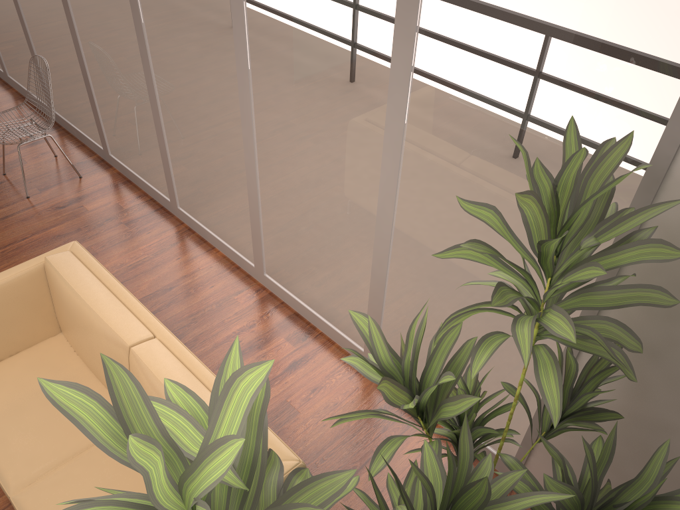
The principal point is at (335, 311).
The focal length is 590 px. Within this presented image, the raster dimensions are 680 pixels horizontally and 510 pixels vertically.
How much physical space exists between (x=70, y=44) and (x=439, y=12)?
3508mm

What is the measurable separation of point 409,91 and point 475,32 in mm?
371

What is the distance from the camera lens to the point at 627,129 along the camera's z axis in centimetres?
172

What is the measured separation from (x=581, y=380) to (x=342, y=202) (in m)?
1.46

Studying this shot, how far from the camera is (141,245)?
426 centimetres

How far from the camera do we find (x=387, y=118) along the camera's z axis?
7.85 ft

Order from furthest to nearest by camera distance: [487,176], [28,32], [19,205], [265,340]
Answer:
[28,32] > [19,205] > [265,340] > [487,176]

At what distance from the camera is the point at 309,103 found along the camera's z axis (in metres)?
2.72

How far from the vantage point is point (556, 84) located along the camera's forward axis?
1813 millimetres

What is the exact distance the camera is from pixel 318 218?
3114mm

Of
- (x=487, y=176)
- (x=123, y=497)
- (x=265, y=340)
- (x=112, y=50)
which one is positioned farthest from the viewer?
(x=112, y=50)

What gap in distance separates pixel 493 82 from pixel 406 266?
0.99 metres

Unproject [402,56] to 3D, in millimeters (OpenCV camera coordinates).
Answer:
(250, -951, 2185)

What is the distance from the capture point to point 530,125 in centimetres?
195

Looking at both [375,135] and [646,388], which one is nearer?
[646,388]

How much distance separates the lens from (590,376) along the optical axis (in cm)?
184

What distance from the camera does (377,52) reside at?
227 cm

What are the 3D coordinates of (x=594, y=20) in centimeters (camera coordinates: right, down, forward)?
(73, -82, 165)

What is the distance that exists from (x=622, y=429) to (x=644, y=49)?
4.58 ft

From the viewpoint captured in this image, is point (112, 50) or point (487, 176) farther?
point (112, 50)

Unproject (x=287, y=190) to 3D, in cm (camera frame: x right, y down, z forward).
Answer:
(-26, -66, 320)

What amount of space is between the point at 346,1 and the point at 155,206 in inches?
109
